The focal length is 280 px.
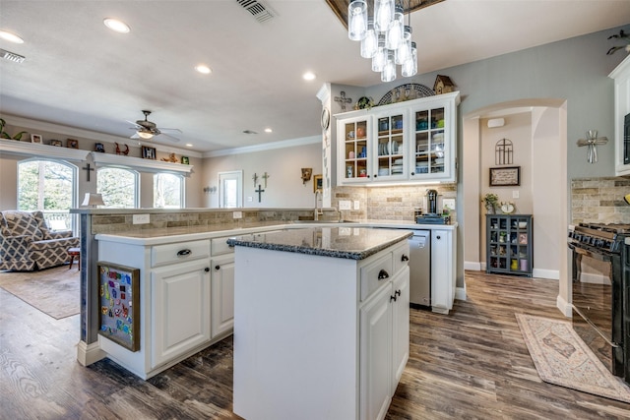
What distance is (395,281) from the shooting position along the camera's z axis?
1.49 meters

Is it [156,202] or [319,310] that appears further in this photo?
[156,202]

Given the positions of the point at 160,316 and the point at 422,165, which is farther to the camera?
the point at 422,165

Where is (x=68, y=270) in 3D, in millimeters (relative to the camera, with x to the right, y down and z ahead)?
(-4068, 991, 4625)

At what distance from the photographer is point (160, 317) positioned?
1.71 m

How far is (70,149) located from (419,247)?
6.59m

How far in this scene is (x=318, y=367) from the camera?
1148 mm

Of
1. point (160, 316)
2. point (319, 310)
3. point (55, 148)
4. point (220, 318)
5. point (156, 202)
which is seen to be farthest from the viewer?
point (156, 202)

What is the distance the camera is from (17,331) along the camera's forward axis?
2400mm

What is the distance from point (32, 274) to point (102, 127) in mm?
2979

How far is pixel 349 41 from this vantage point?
268 cm

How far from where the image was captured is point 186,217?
8.38 ft

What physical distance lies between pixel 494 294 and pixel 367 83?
304 centimetres

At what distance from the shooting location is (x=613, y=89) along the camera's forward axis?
2.47 meters

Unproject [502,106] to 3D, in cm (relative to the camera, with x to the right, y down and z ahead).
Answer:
(205, -113, 306)

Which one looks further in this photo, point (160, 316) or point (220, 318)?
point (220, 318)

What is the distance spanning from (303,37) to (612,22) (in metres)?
2.68

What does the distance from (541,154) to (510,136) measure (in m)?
0.55

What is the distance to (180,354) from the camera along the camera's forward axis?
187cm

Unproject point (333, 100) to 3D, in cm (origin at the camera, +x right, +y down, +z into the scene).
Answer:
(24, -142, 363)

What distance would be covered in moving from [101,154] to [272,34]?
5331 mm

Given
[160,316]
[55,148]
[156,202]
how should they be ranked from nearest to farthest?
1. [160,316]
2. [55,148]
3. [156,202]

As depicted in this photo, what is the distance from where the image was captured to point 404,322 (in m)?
1.71
